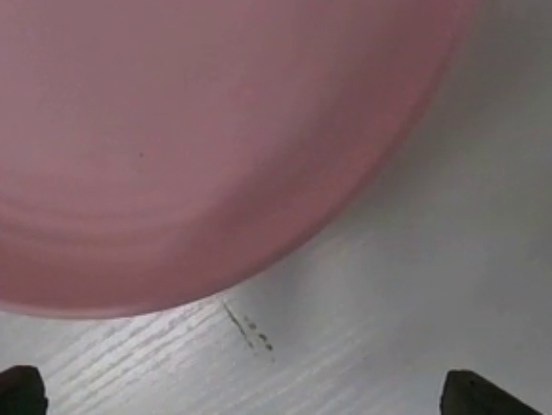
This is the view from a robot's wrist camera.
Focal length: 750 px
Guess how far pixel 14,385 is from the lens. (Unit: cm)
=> Approx. 12.9 cm
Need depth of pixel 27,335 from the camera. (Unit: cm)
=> Approx. 21.2 cm
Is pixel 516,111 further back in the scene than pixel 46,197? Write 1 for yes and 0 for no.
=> 0
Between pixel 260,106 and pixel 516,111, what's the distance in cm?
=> Approx. 6.0 cm
